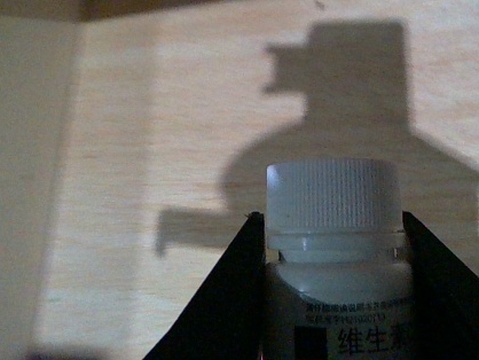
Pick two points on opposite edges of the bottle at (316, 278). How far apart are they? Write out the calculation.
True size ~ 2.6 cm
Edge pixels: (266, 278), (410, 278)
Apparent size = 410 - 266 = 144 px
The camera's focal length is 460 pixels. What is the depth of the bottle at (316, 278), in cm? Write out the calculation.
Distance from the camera = focal length * true size / apparent size = 460 * 2.6 / 144 = 8.3 cm
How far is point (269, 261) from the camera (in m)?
0.09
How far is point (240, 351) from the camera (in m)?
0.07
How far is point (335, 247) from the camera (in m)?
0.08
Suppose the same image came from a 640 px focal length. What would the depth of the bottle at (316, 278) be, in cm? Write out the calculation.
Distance from the camera = focal length * true size / apparent size = 640 * 2.6 / 144 = 11.6 cm
